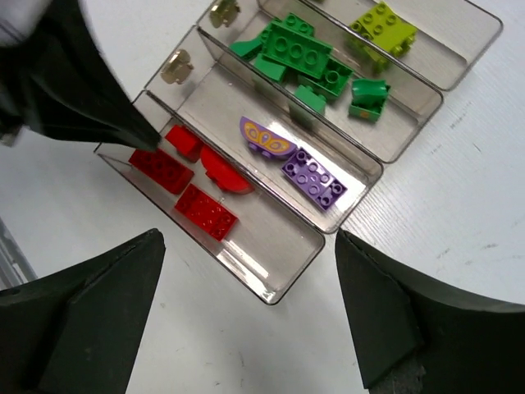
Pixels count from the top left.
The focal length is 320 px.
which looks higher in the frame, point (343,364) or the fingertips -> the fingertips
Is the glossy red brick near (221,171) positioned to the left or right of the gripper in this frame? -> left
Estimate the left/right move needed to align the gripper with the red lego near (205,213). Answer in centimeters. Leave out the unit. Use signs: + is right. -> -5.4
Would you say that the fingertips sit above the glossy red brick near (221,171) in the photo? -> no
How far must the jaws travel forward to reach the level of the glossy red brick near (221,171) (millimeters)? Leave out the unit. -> 145
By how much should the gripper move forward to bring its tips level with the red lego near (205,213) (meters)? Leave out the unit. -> 0.119
